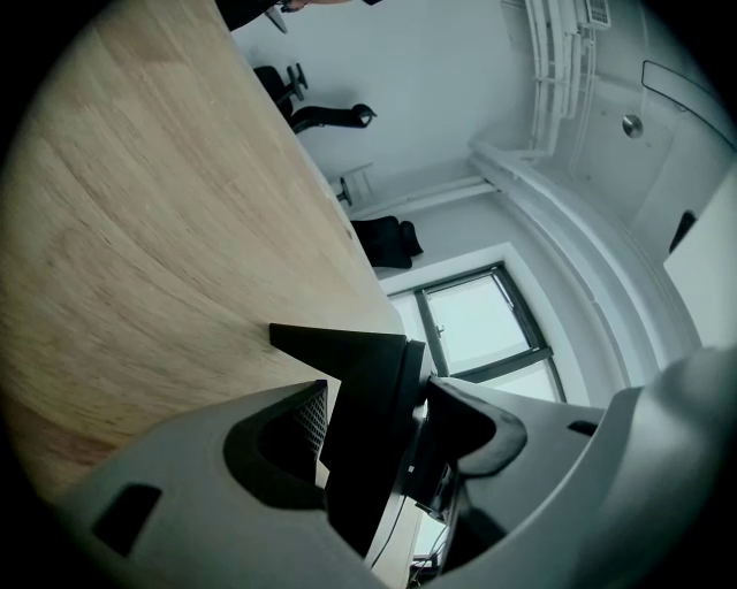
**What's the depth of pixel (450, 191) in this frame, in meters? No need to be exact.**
About 1.49 m

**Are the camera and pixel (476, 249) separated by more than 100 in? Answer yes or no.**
No

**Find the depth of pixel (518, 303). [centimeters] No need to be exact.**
About 124 cm

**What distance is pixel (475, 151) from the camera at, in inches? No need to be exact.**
About 56 in

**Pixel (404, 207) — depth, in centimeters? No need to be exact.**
About 158 cm

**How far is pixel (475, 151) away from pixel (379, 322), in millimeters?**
About 2233 mm

